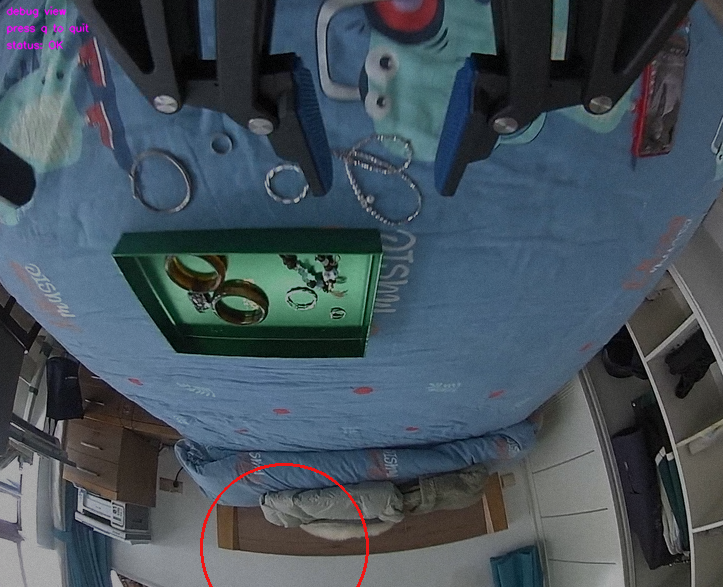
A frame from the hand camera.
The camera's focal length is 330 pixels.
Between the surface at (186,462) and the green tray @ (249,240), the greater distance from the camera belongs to the surface at (186,462).
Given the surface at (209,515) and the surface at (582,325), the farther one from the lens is the surface at (209,515).
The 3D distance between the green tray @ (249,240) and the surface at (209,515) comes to 1.889m.
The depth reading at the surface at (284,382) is 0.627m.
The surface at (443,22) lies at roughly 0.178m from the camera.
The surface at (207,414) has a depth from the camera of 0.834m.
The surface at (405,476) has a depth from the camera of 1.168m.
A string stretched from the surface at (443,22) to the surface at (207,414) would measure 0.998m.
